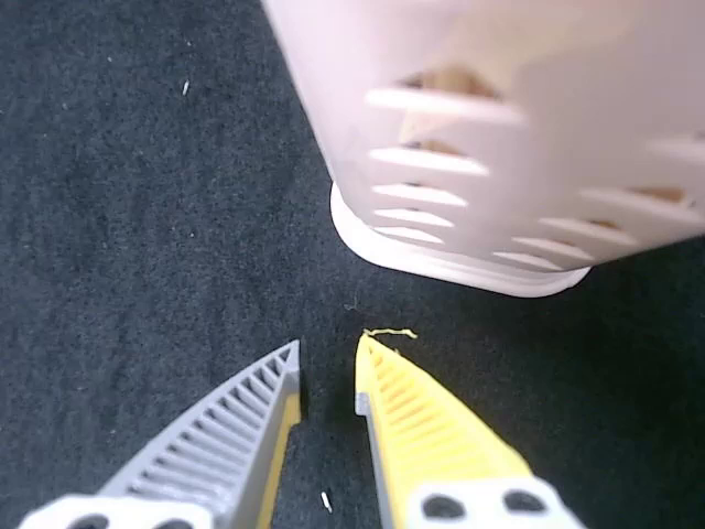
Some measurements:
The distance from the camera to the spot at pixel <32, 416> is 14.8 centimetres.
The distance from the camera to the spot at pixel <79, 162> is 15.7 centimetres.
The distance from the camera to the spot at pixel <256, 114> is 15.2 centimetres.
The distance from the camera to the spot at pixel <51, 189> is 15.7 centimetres.
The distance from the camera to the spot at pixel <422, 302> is 14.0 centimetres.
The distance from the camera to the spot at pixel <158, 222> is 15.2 centimetres.
